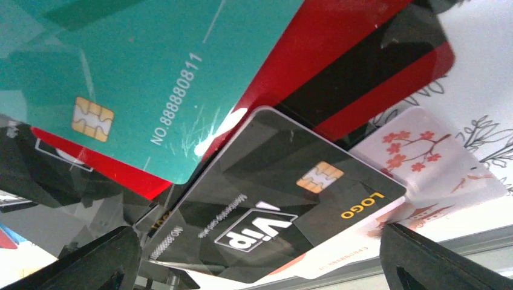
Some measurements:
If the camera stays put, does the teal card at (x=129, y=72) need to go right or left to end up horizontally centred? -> Right
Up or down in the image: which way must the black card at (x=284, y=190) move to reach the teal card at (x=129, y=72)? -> Up
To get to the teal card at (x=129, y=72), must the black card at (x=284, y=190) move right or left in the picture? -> Left
